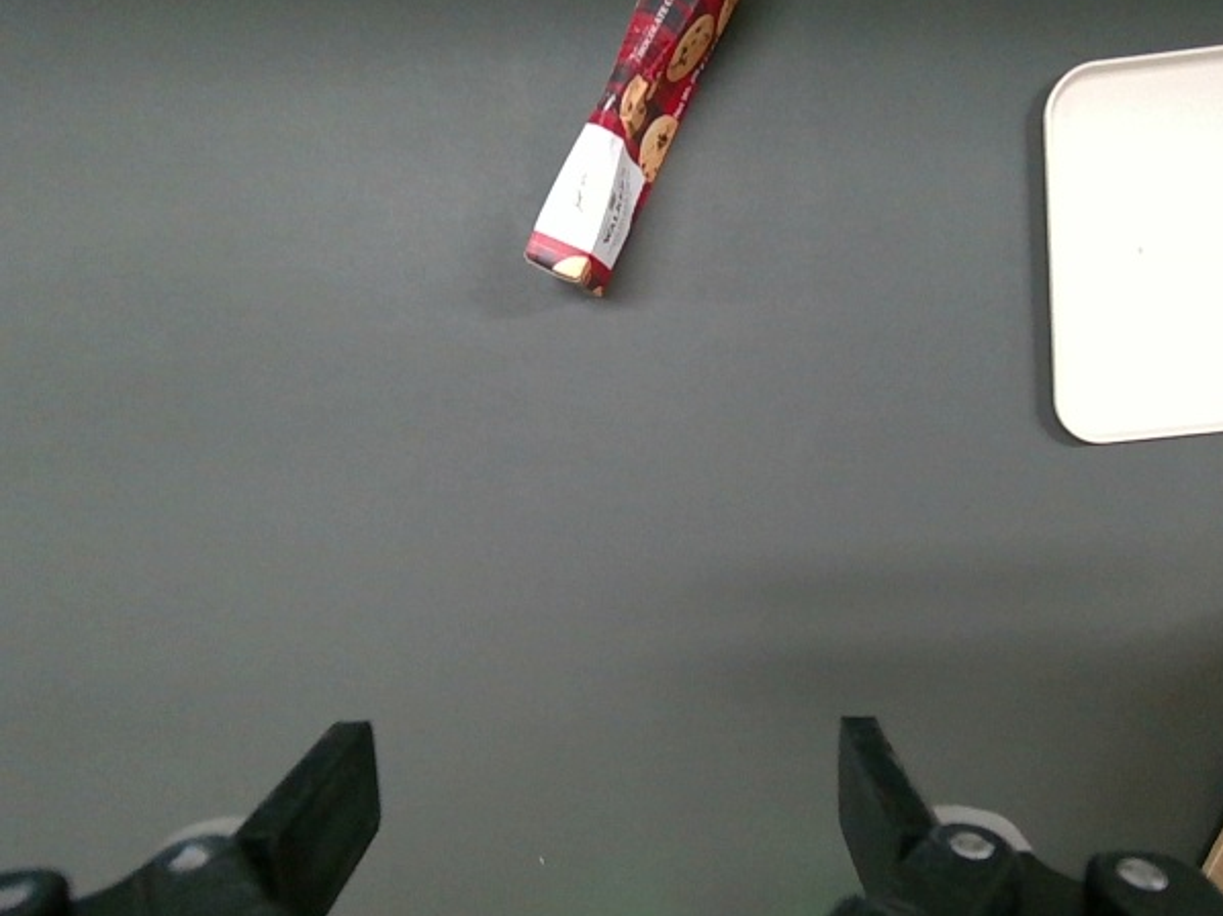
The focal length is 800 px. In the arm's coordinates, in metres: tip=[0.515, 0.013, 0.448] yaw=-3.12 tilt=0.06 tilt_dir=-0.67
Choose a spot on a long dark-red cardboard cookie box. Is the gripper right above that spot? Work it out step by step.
Long dark-red cardboard cookie box: pixel (637, 123)
Spot straight below the gripper: (668, 465)
Offset right in the image ≈ -0.015 m
Offset up in the image ≈ 0.225 m
Image right, in the arm's axes = (cos(yaw), sin(yaw)) = (cos(-3.12), sin(-3.12)) = (-1.000, -0.022)
Image up, in the arm's axes = (-sin(yaw), cos(yaw)) = (0.022, -1.000)
Move = offset right × image right + offset up × image up = -0.015 × (-1.000, -0.022) + 0.225 × (0.022, -1.000) = (0.020, -0.225) m
Target = tip + move = (0.515, 0.013) + (0.020, -0.225) = (0.535, -0.212) m
Length of the move = √(0.020² + (-0.225)²) = 0.226 m
Lined up (within 0.02 m)? 0.226 ≥ 0.02, so no
